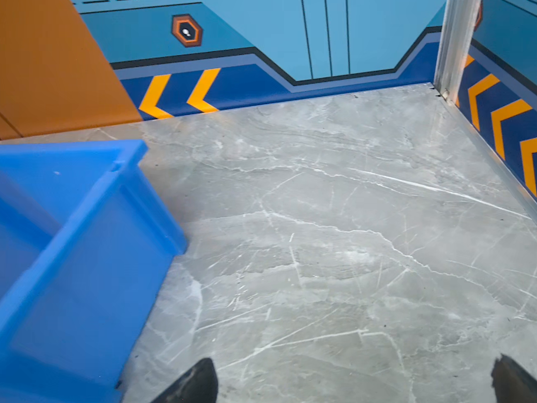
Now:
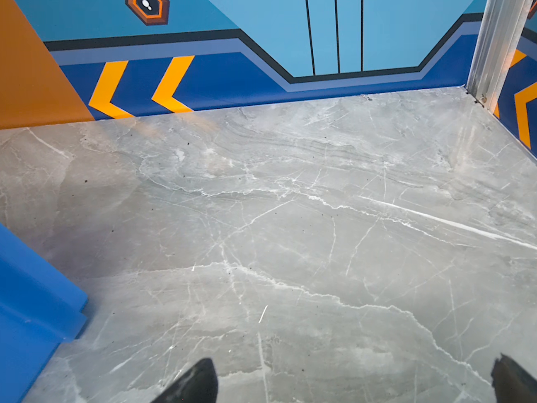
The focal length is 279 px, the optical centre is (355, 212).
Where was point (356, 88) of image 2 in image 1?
[346, 87]
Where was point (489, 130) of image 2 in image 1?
[444, 118]
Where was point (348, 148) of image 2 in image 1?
[340, 135]
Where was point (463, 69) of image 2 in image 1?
[430, 69]
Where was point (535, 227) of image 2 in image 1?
[463, 183]
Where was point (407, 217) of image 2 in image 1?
[380, 180]
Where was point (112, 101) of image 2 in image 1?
[157, 105]
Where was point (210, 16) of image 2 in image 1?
[232, 38]
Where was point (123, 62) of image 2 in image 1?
[166, 76]
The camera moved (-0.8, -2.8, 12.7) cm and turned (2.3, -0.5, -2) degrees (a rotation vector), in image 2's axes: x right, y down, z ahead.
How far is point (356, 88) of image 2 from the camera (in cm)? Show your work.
Same point in image 1: (346, 87)
Lens distortion: small, but non-square pixels can throw off triangulation
Depth ≈ 44.2 cm
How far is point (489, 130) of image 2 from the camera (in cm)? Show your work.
Same point in image 1: (444, 118)
Lens distortion: small, but non-square pixels can throw off triangulation
Depth ≈ 34.1 cm
